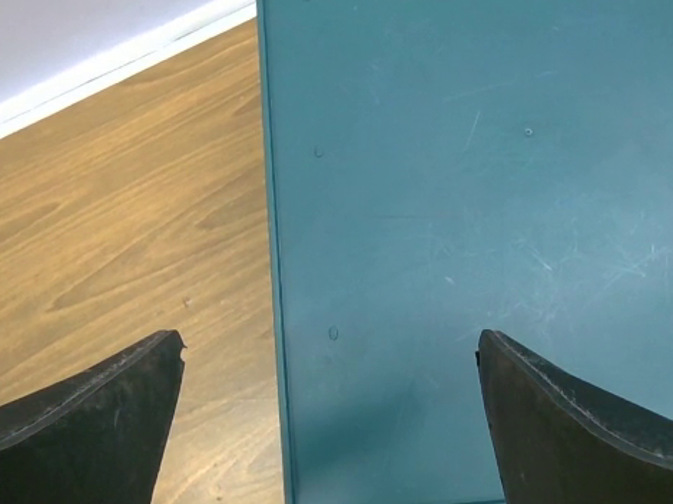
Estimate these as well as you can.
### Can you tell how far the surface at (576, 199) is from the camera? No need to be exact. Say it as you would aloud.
twenty-four centimetres

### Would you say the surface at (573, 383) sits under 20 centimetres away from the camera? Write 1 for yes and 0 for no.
1

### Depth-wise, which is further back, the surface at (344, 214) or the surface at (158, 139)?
the surface at (158, 139)

